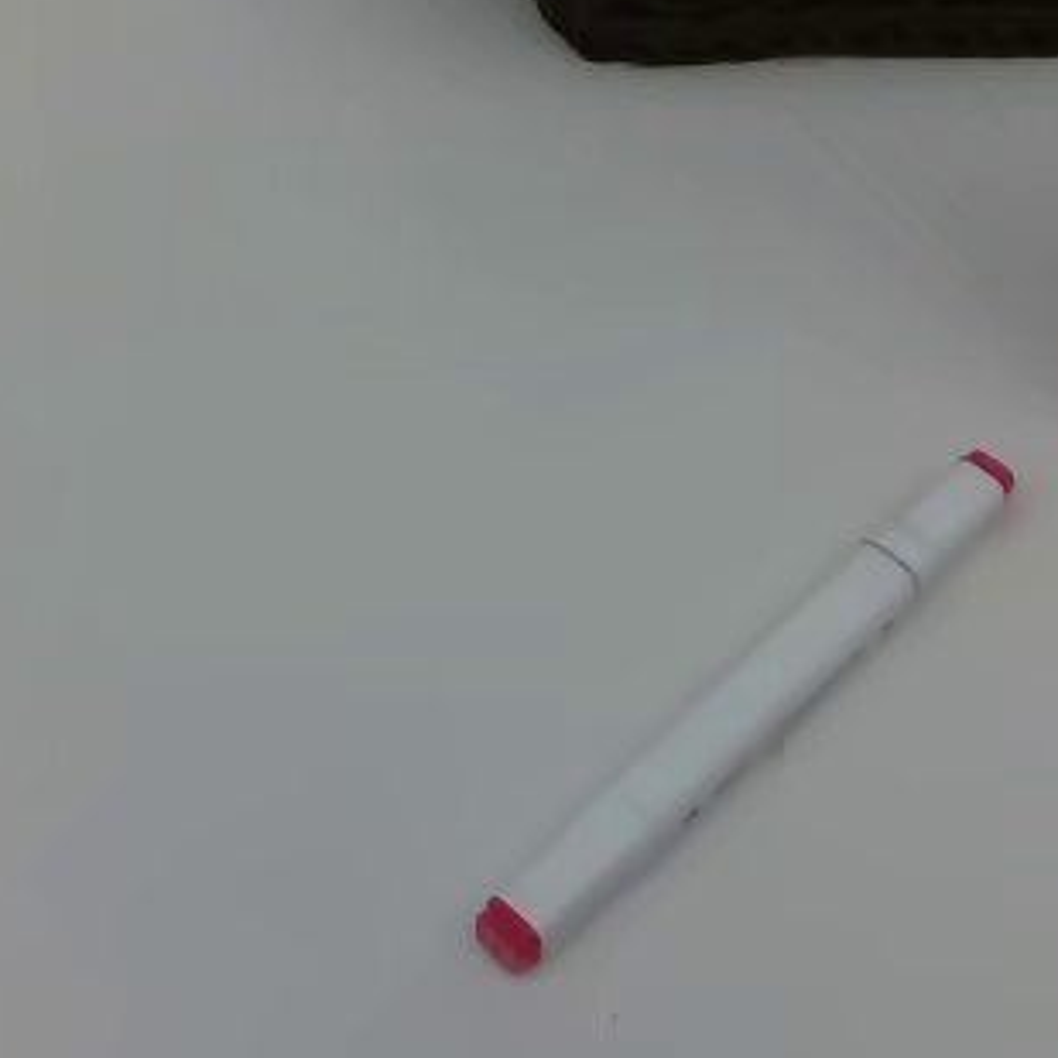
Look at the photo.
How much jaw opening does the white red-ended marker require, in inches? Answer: A gripper closing on the white red-ended marker needs an opening of about 0.6 in.
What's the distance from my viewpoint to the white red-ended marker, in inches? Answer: Along the camera's viewing axis, the white red-ended marker is 15.1 in out.
